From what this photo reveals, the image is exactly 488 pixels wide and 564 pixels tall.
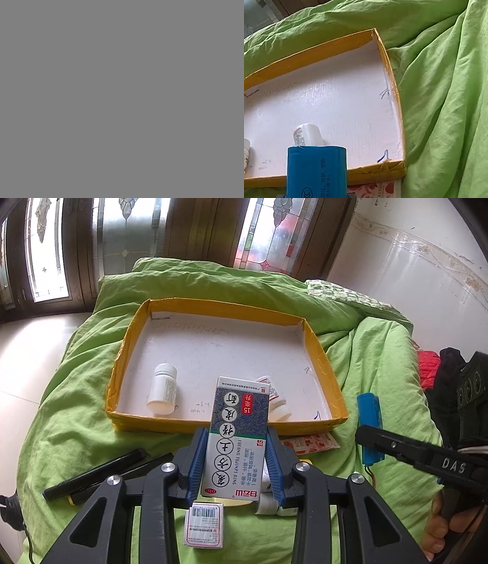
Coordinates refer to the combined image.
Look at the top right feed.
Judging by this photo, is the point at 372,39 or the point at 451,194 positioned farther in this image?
the point at 372,39

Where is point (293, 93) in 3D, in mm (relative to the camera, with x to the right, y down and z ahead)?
(-126, -13, 335)

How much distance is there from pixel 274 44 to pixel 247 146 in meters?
0.25

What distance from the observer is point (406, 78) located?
0.905 ft

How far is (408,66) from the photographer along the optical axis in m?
0.29

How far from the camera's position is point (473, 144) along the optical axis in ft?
0.60

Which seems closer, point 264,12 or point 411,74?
point 411,74

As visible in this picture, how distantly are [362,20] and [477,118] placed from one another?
0.840 feet

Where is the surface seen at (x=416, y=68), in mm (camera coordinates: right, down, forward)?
(72, -45, 278)

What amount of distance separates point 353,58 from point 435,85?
0.15 metres

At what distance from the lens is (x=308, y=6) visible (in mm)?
1001

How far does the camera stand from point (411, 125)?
0.806ft

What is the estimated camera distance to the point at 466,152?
0.19m

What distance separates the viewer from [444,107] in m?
0.22

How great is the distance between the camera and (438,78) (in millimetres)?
258

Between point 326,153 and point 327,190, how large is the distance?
0.02 metres

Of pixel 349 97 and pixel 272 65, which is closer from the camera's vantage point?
pixel 349 97
